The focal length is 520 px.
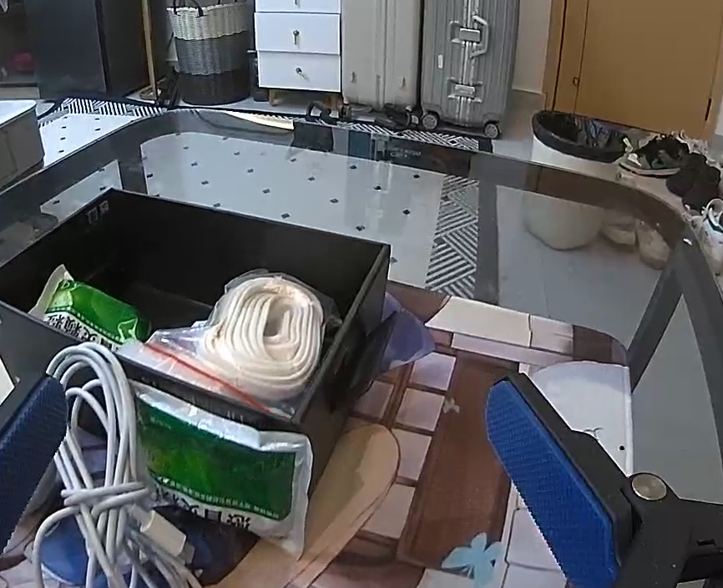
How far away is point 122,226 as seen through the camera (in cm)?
29.0

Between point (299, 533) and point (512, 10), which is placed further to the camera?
point (512, 10)

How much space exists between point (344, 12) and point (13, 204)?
159.0cm

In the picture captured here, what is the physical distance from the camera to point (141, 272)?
0.310 metres

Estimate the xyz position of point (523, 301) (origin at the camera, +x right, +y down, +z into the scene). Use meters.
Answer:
(0.119, 0.008, 0.365)

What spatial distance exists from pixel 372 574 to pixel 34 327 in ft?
0.578

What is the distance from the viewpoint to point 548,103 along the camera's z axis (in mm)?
2173

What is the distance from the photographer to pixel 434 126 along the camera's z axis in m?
1.855

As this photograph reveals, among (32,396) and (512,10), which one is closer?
(32,396)

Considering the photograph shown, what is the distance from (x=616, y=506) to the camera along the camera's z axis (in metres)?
0.069

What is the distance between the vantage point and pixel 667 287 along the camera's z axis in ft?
1.243

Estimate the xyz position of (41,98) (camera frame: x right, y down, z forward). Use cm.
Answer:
(-160.6, -97.2, 209.1)

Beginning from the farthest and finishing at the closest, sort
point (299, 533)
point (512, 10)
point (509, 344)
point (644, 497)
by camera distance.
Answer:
point (512, 10) → point (509, 344) → point (299, 533) → point (644, 497)

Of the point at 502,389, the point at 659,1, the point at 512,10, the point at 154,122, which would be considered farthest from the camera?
the point at 659,1

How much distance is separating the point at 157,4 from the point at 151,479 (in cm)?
241.5

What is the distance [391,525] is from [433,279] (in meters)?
0.214

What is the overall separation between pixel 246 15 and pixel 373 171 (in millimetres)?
1788

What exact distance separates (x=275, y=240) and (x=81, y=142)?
5.825 feet

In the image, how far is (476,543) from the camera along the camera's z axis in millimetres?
204

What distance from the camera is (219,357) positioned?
0.208 m

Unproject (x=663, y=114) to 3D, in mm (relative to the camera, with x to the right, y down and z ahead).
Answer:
(1492, -790, 2053)

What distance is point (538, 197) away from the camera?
0.507 meters

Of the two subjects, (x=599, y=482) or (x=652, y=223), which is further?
(x=652, y=223)
